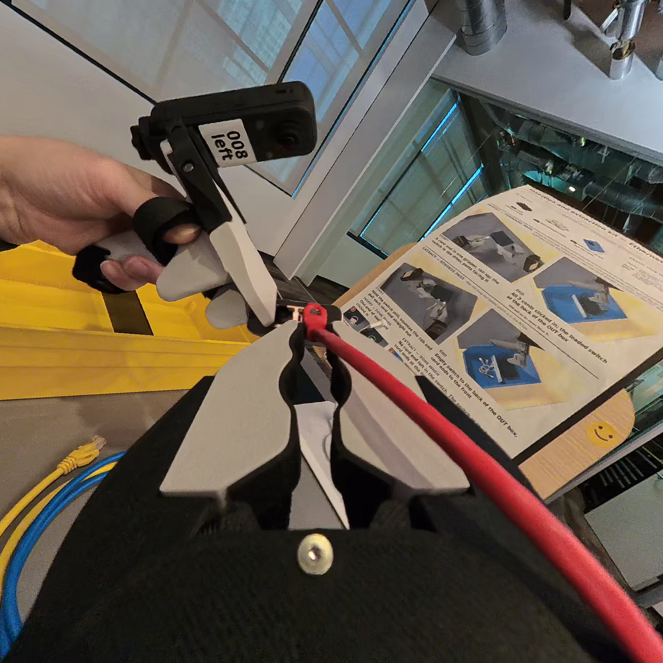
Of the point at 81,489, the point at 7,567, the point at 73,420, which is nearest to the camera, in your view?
the point at 7,567

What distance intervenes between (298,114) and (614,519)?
495.2cm

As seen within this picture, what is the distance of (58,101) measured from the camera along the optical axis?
1.915 meters

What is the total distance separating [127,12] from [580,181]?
4377 mm

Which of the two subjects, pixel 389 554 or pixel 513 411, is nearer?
pixel 389 554

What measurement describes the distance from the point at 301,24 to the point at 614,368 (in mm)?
3329

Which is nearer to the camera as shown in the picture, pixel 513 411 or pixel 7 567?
pixel 7 567

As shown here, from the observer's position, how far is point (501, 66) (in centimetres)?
265.4

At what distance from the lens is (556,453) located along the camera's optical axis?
31.9 cm

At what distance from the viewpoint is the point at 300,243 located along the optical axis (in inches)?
140.02

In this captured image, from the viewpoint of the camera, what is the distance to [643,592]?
2.757 metres

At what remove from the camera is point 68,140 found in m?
2.050

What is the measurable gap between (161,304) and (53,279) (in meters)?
0.143

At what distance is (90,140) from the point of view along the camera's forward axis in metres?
2.118

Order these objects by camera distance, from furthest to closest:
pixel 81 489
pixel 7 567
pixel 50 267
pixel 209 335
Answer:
pixel 209 335 > pixel 50 267 > pixel 81 489 > pixel 7 567

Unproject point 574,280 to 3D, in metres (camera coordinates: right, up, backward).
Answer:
(0.295, 0.062, -0.387)

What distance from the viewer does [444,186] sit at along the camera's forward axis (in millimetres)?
4978

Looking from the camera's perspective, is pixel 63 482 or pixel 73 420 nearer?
pixel 63 482

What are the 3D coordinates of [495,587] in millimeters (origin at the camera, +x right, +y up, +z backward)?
(25, -39, -46)

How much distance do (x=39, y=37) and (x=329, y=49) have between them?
2082 millimetres

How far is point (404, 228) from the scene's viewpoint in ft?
16.779

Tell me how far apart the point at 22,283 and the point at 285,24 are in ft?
10.198

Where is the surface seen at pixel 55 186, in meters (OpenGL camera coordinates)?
(-0.152, 0.079, -0.165)
